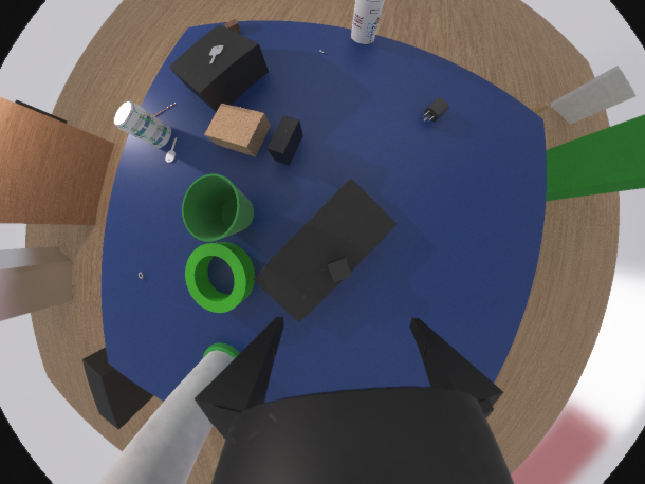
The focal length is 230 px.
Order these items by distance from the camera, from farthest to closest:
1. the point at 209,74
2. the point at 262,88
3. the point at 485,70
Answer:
the point at 485,70 > the point at 262,88 > the point at 209,74

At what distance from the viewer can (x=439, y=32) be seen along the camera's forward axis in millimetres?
1239

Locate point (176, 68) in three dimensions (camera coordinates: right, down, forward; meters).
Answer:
(-0.283, -0.330, 0.285)

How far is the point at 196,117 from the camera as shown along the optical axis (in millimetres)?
376

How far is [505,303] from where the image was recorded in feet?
1.248

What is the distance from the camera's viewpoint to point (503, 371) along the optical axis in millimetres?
1345

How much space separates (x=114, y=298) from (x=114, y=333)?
0.357ft

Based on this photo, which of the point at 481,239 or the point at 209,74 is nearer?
the point at 209,74

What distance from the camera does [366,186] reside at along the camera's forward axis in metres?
0.377

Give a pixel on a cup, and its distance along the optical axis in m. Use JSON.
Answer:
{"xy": [215, 208], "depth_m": 0.357}

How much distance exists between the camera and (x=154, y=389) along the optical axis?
1.324 ft

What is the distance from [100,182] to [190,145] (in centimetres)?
196.7

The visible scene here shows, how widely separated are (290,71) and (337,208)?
1.007 ft

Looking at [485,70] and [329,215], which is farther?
[485,70]

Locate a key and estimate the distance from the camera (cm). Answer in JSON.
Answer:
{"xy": [216, 52], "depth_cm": 28.0}

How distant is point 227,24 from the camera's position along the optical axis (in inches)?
13.23

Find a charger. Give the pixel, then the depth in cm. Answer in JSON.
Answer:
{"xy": [436, 110], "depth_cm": 33.6}

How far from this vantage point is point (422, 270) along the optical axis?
0.381m

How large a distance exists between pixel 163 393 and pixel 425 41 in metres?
2.563

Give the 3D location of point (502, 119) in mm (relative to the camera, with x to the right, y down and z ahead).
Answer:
(421, -284, 364)

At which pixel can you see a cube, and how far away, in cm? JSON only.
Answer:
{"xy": [339, 268], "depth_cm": 32.1}

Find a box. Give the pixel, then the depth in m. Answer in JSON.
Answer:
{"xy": [321, 245], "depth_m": 0.347}
